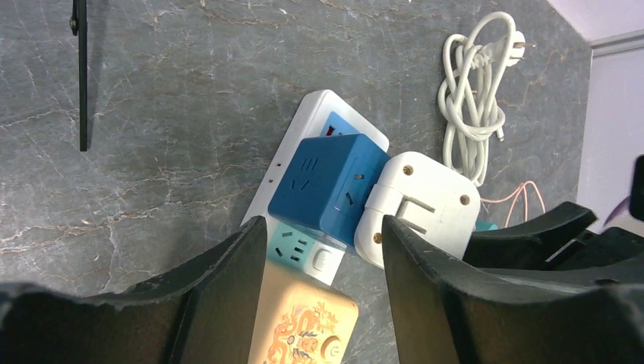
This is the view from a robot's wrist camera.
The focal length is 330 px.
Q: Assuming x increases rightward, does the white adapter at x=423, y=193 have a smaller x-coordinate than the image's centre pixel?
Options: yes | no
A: no
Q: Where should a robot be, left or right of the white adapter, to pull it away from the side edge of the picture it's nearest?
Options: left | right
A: left
